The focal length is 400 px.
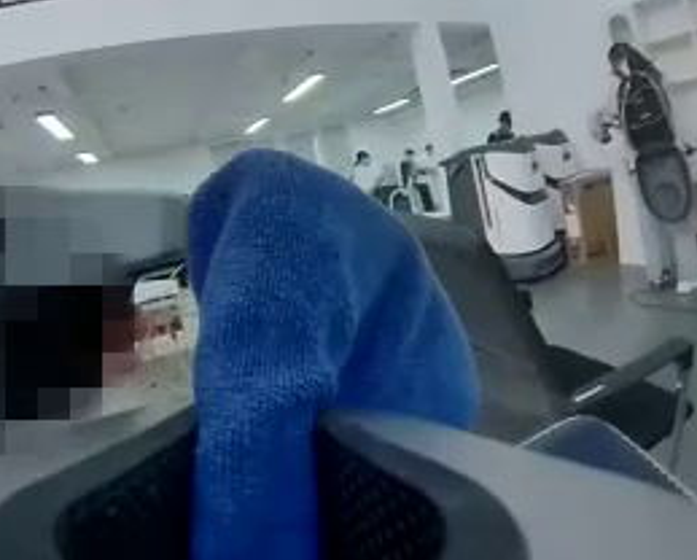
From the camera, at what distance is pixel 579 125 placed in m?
3.358

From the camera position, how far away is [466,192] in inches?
126.20

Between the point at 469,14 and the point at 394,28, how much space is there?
38.04 inches

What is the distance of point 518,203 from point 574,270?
722 mm

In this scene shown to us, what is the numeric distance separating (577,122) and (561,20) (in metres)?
0.936

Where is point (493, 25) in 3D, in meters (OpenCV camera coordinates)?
(1.641, -2.602, 3.761)

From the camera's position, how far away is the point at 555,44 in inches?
127.78

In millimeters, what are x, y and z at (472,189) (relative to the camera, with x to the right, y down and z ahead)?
(987, -685, 3151)

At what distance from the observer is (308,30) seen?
3.137 meters

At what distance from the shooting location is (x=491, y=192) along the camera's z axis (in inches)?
119.51

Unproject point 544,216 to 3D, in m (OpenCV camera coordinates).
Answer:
(1.570, -0.460, 3.143)

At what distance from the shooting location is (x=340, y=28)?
10.619ft

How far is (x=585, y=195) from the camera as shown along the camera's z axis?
10.314ft

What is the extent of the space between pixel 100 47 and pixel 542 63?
12.862ft

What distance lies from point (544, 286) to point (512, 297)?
8.839 feet

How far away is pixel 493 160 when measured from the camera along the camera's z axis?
117.25 inches

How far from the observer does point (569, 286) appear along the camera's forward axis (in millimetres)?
2869
